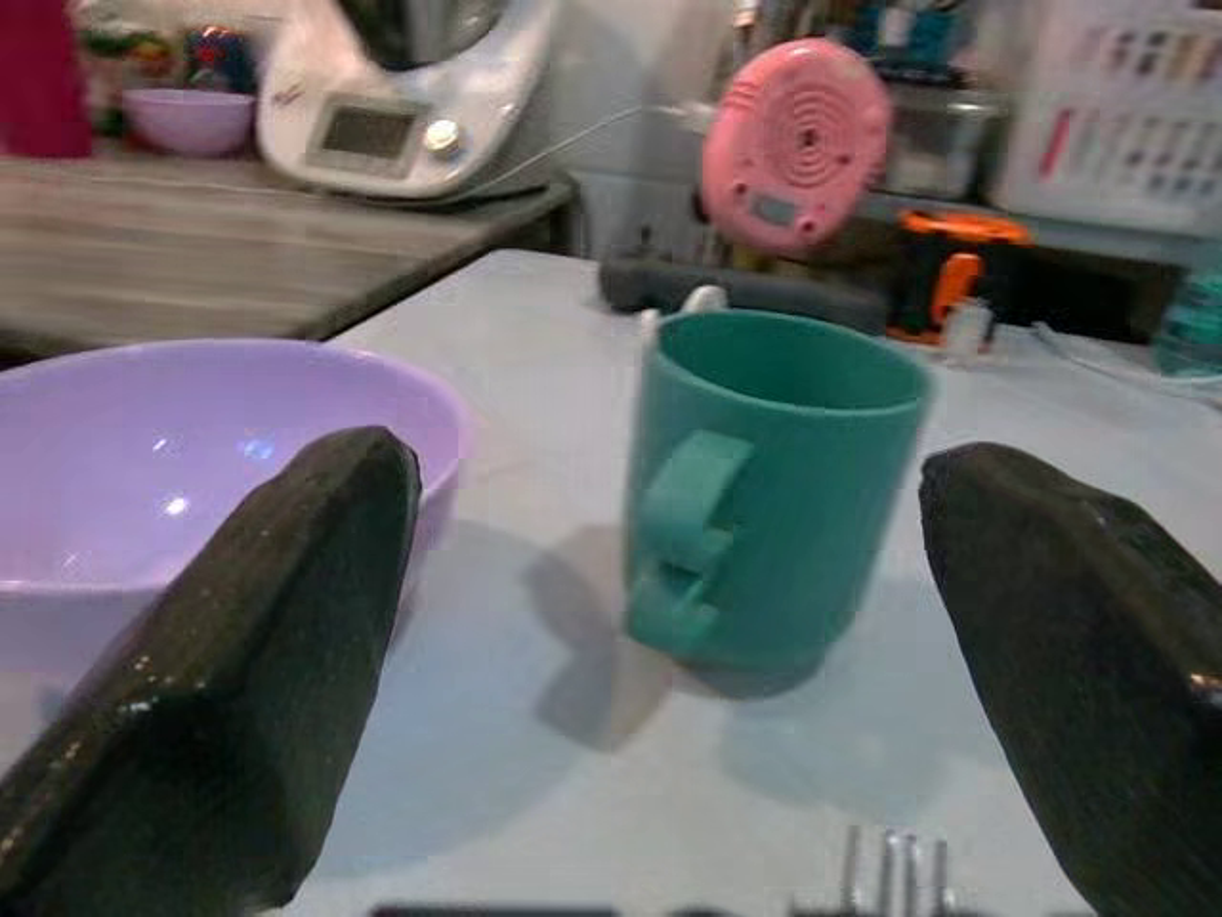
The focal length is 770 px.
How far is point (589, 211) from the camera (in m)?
1.02
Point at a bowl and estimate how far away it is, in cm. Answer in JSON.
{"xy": [188, 123], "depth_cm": 88.9}
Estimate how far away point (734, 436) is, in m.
0.18
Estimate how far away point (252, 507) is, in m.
0.07
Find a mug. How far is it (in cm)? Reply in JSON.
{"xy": [778, 421], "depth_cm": 17.9}
